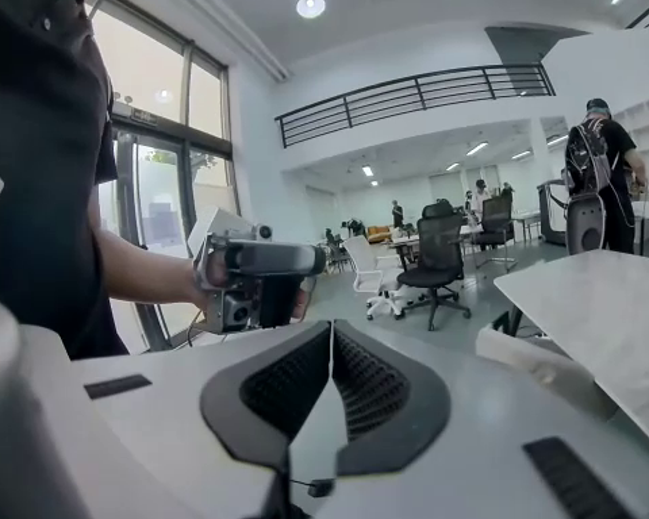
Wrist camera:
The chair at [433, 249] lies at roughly 196.3 centimeters from the camera.
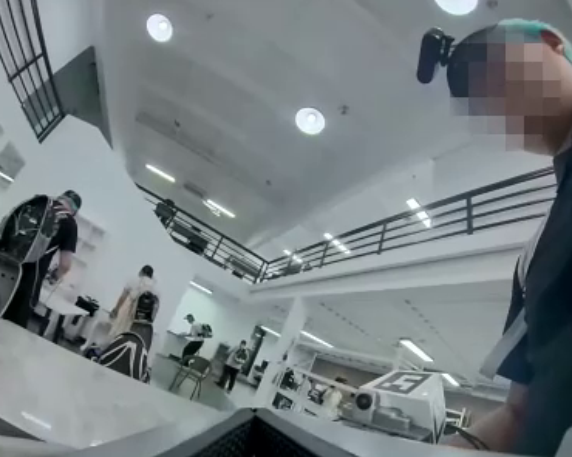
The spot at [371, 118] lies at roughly 424.9 centimeters from the camera.
